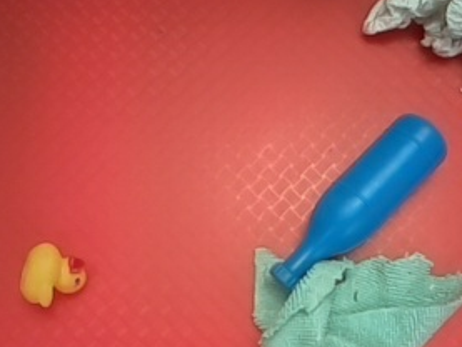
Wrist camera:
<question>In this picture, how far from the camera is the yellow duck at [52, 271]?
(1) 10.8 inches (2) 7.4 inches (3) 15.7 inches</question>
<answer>1</answer>
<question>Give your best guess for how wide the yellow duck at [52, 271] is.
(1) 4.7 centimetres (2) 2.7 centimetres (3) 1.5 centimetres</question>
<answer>2</answer>
